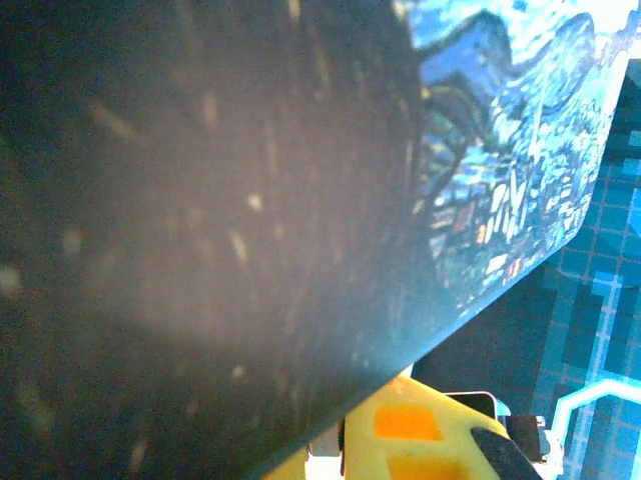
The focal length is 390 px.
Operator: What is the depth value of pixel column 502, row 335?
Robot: approx. 59.9 centimeters
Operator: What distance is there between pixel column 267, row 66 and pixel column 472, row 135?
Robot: approx. 3.6 centimeters
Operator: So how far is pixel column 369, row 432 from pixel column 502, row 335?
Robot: approx. 61.4 centimeters
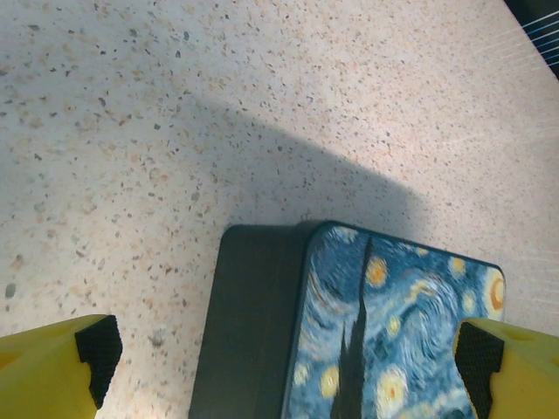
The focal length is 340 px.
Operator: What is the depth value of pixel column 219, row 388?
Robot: approx. 15.2 centimeters
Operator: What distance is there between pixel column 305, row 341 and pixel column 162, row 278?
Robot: approx. 8.1 centimeters
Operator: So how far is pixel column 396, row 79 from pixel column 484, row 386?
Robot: approx. 25.8 centimeters
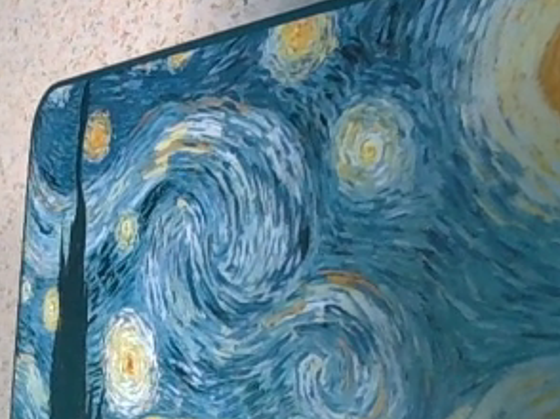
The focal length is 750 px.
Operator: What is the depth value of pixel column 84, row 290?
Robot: approx. 17.5 centimeters
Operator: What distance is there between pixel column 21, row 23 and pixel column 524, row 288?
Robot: approx. 38.3 centimeters
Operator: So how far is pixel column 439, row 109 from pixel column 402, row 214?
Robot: approx. 1.6 centimeters
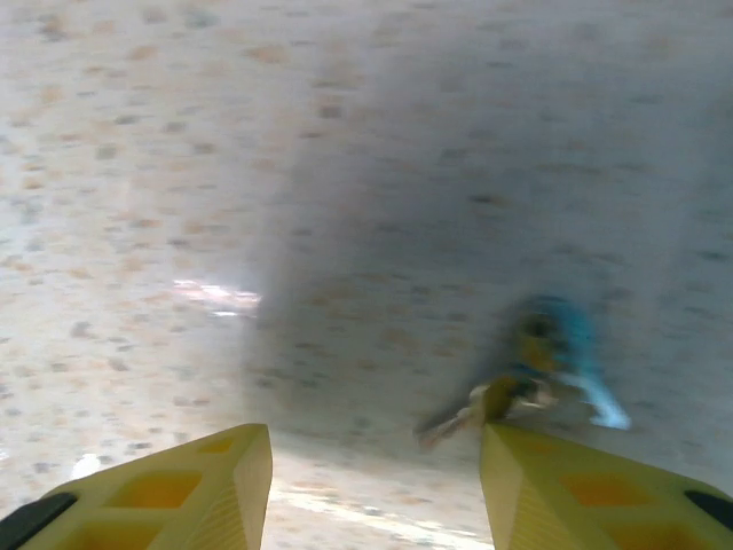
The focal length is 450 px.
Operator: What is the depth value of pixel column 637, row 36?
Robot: approx. 6.6 centimeters
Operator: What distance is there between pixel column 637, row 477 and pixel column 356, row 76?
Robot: approx. 7.7 centimeters
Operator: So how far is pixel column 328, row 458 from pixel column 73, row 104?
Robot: approx. 9.0 centimeters
